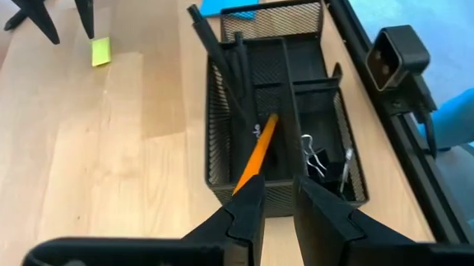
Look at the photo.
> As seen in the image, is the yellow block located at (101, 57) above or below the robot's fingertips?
Above.
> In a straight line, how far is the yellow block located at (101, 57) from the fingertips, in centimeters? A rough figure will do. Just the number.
31
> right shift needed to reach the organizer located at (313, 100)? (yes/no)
Yes.
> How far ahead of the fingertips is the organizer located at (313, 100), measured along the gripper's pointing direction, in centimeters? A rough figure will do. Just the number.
16
